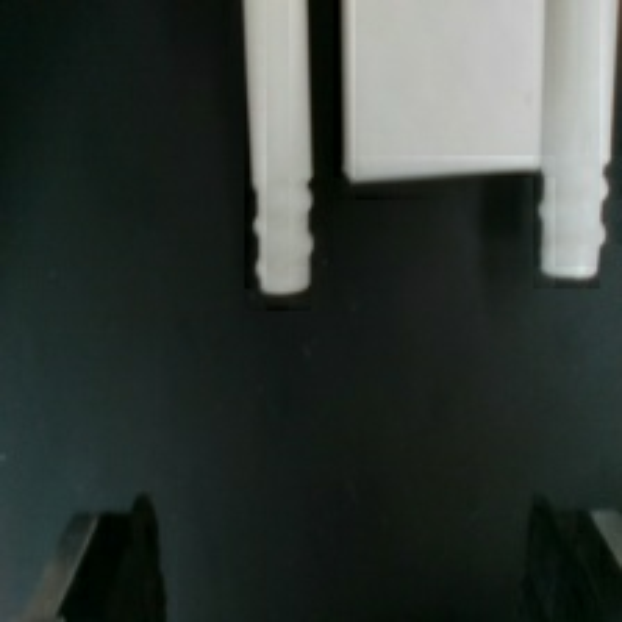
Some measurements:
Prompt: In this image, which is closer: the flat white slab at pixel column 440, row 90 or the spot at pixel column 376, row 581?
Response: flat white slab at pixel column 440, row 90

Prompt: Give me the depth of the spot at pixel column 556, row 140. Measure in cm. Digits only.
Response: 10.6

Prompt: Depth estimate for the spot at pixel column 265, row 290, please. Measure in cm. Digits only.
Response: 11.1

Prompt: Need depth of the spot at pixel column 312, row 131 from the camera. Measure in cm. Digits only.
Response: 12.1

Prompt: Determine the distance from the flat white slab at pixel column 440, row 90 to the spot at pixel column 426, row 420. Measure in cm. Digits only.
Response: 5.8

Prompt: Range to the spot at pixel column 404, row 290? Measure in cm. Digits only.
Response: 12.5

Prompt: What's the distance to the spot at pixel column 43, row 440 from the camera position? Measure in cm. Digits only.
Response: 13.1

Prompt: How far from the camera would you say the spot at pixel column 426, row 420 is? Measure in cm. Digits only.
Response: 12.9

